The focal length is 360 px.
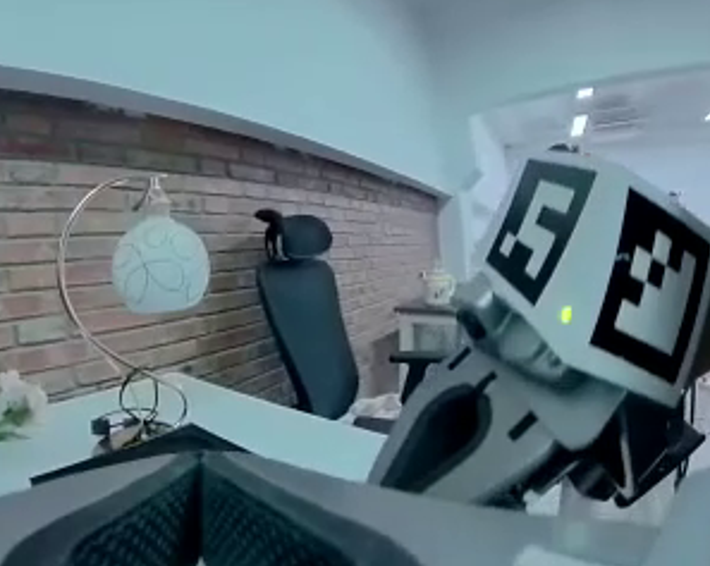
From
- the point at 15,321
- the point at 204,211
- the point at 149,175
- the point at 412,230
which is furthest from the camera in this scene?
the point at 412,230

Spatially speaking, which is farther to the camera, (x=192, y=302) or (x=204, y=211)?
(x=204, y=211)

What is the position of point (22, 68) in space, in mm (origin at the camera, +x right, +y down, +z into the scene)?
(-558, -418, 410)

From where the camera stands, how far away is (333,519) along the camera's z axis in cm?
7.2

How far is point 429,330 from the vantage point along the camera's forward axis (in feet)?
6.130

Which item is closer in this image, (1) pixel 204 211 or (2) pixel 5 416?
(2) pixel 5 416

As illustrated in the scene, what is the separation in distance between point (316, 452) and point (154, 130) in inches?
33.72

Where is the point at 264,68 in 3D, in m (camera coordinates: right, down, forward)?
(-0.244, -0.695, 1.050)

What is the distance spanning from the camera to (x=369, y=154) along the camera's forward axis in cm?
168.4

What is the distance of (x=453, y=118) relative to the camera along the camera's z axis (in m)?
3.000

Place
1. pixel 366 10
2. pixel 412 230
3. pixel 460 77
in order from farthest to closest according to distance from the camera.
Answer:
pixel 460 77 → pixel 412 230 → pixel 366 10

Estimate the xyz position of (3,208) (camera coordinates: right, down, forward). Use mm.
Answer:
(-663, -158, 472)

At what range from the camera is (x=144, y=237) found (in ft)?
1.257

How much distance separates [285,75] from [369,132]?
24.61 inches

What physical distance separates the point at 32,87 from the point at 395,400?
1.349 metres

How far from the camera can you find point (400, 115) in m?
2.147

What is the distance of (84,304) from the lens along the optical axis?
63.4cm

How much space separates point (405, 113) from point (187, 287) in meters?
2.156

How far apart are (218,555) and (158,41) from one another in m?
0.995

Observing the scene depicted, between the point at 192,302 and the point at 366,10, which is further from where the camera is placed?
the point at 366,10

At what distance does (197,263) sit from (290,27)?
1.221 meters

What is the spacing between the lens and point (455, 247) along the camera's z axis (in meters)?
3.121

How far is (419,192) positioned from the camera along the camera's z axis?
2723 mm
